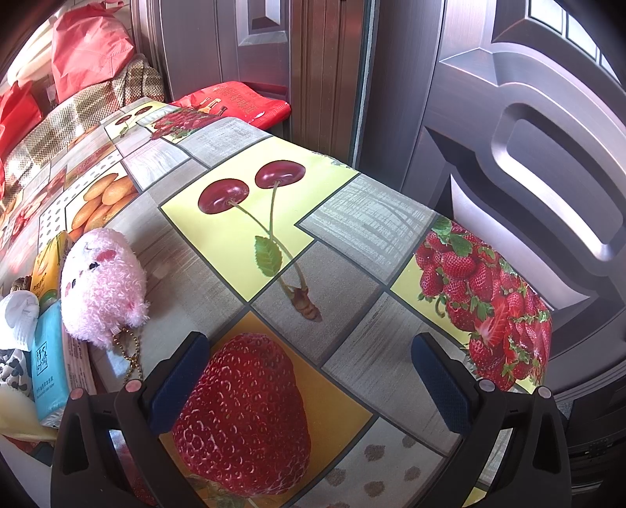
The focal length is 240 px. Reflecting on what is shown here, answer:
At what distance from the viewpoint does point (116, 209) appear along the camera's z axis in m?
0.167

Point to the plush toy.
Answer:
(104, 285)

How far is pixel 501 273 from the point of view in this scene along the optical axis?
128 mm

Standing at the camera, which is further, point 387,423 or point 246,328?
point 246,328

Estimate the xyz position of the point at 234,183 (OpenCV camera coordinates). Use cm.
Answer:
(-5.9, -6.4, 17.6)

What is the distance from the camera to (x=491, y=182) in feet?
0.938

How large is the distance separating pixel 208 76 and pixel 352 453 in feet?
2.902

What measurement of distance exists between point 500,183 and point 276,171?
34.1 centimetres

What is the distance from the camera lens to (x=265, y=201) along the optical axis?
6.39 inches

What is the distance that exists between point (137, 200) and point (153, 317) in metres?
0.123

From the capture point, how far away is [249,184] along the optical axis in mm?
174

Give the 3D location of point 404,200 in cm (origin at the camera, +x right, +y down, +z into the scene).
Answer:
(6.7, -4.6, 15.9)

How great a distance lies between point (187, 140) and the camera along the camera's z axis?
0.715 feet

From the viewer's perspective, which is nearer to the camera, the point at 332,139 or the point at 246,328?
the point at 246,328

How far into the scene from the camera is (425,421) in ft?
0.287

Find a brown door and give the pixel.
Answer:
(509, 156)

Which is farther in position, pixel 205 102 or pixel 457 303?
pixel 205 102

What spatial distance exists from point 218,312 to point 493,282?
6.66 inches

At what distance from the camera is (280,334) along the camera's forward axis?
0.372ft
